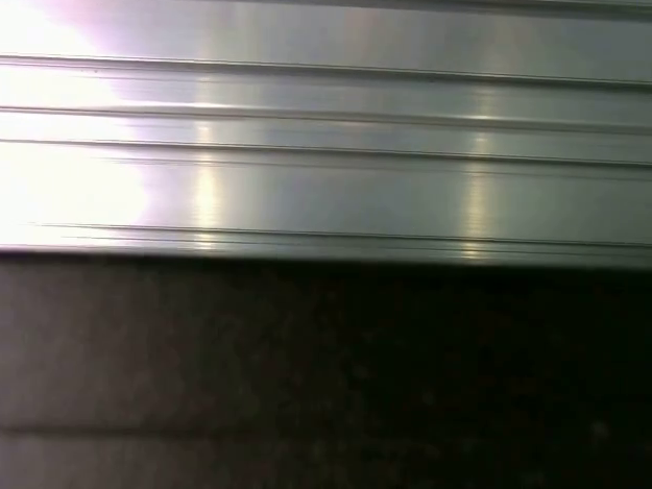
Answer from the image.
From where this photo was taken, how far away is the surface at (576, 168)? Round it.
19 cm
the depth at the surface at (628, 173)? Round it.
19 cm
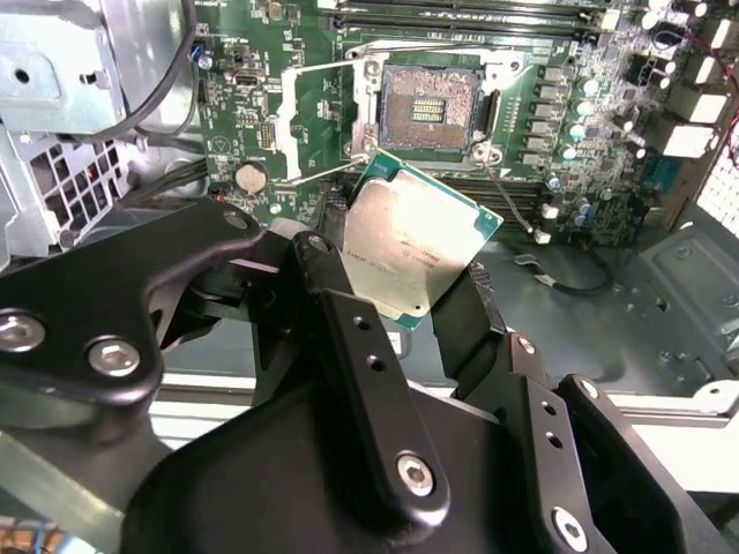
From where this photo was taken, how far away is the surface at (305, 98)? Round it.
28 cm
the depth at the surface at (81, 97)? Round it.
20 cm
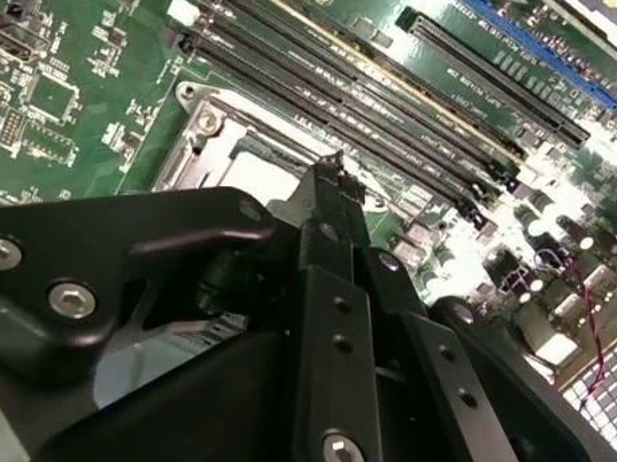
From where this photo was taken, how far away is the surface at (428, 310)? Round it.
12 cm
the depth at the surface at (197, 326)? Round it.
11 cm
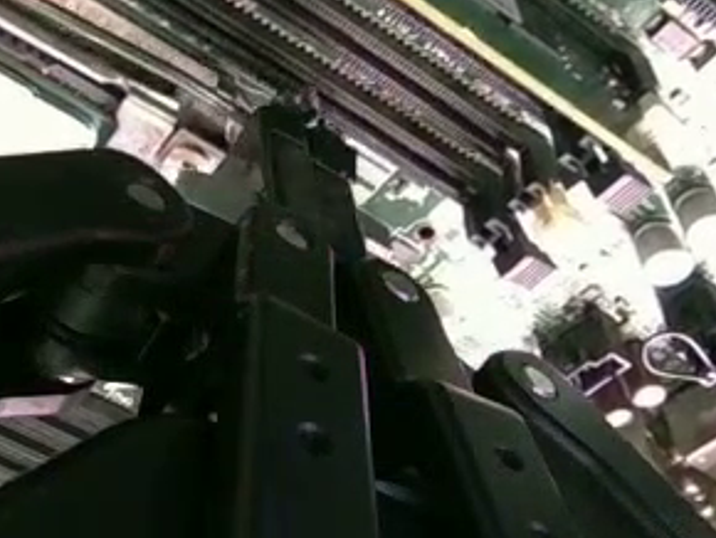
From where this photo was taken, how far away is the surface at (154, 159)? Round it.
16 cm
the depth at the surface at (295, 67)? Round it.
15 cm
